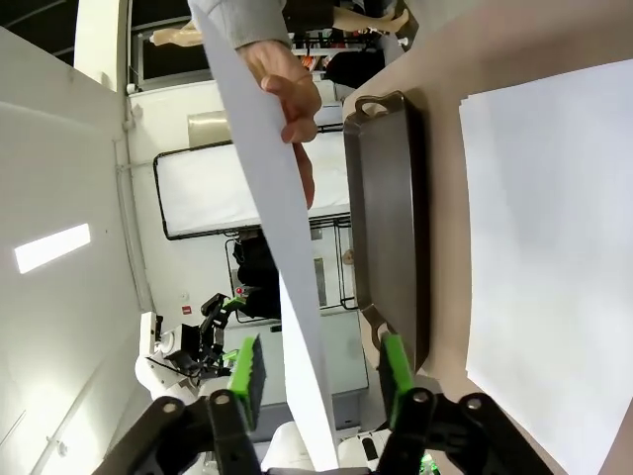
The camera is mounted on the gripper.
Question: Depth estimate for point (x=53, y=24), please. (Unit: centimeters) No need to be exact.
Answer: Around 298 centimeters.

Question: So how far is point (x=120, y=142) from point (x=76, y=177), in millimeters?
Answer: I get 1168 millimeters.

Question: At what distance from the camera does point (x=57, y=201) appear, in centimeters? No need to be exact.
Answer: I'd say 229 centimeters.

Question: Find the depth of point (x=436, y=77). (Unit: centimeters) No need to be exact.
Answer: I'd say 34 centimeters.

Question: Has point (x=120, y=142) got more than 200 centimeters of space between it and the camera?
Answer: yes

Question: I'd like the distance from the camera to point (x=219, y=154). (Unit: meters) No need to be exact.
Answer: Looks like 3.74 meters.

